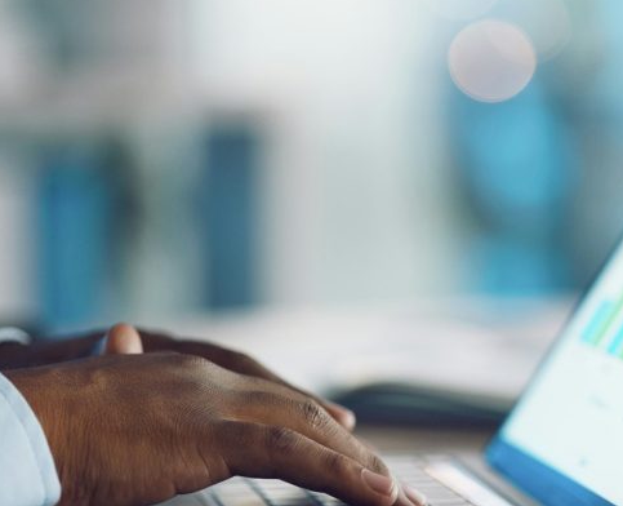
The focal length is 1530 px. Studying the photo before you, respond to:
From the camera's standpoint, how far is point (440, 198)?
410 cm

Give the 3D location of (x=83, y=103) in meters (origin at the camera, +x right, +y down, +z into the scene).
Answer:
(-0.44, -0.29, 2.98)

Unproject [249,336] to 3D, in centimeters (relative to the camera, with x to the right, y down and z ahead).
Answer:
(-6, 8, 147)

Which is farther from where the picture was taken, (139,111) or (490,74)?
(490,74)

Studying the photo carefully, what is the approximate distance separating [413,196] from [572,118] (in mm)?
475

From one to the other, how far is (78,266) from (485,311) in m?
1.65

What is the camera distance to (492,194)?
4.09m

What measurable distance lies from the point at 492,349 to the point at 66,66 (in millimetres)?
1775

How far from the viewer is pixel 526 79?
158 inches

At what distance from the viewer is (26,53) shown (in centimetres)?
299

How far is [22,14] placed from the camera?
3038 mm

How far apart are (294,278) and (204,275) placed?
0.22 metres

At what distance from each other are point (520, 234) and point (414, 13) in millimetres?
660

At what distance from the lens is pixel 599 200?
409 centimetres

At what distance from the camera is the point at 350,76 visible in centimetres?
400

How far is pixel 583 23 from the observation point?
4.06m

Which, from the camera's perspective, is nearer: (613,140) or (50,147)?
(50,147)

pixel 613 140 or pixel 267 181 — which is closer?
pixel 267 181

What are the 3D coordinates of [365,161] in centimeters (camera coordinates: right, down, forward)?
(14, -24, 405)

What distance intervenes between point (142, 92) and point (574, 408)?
225 centimetres

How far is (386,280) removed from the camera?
4.13 meters
